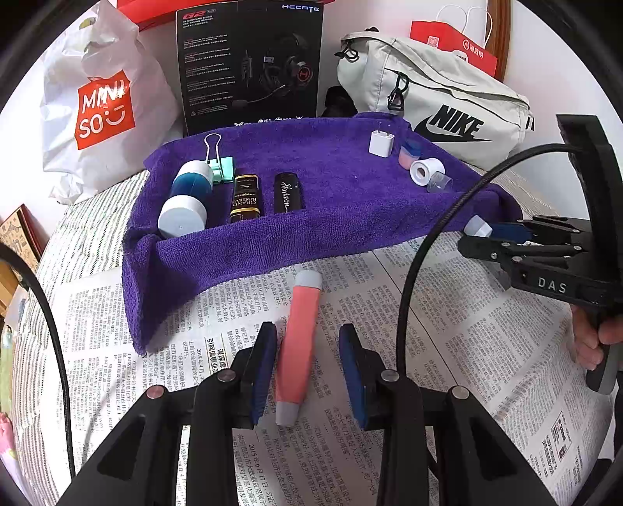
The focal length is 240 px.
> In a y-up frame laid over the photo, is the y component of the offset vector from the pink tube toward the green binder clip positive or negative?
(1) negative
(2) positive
2
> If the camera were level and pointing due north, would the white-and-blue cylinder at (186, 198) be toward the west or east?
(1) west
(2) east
1
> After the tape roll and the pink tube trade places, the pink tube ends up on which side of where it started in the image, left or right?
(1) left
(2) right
2
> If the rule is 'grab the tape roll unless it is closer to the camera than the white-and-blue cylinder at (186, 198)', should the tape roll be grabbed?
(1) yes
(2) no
1
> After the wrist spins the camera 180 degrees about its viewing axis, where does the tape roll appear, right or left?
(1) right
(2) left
2
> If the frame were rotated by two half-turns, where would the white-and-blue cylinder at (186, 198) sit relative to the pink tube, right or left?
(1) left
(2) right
1
